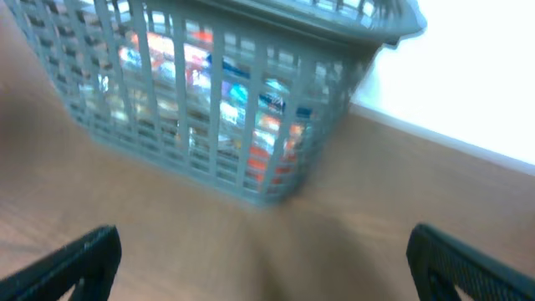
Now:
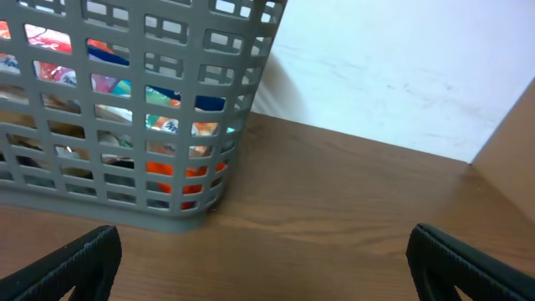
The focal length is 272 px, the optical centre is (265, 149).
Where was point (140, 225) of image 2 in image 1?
[235, 197]
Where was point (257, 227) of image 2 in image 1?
[324, 213]
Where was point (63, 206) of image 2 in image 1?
[186, 174]
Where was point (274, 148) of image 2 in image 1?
[351, 139]
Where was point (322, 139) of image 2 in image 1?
[402, 133]
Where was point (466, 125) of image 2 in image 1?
out of view
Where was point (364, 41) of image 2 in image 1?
[473, 35]
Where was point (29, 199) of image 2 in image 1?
[165, 166]
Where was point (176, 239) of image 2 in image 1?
[260, 212]
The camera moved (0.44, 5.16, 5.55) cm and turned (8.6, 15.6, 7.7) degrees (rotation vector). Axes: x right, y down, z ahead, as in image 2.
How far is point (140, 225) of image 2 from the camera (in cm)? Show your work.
In image 1: (235, 197)
Lens distortion: small
Without the rotation = (235, 197) rotated by (-8.6, -15.6, -7.7) degrees = (163, 255)
Parallax in y = 255 − 225 = 30 px
Pixels from centre = 255 − 149 = 106 px
Depth = (focal length × move down − pixels from centre × move ahead) / parallax = (272 × 5.16 − 106 × 5.55) / 30 = (1403.52 − 588.3) / 30 = 815.22 / 30 = 27.2 cm
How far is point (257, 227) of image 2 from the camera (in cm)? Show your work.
In image 1: (324, 213)
Lens distortion: small
Without the rotation = (324, 213) rotated by (-8.6, -15.6, -7.7) degrees = (261, 252)
Parallax in y = 252 − 227 = 25 px
Pixels from centre = 252 − 149 = 103 px
Depth = (focal length × move down − pixels from centre × move ahead) / parallax = (272 × 5.16 − 103 × 5.55) / 25 = (1403.52 − 571.65) / 25 = 831.87 / 25 = 33.3 cm
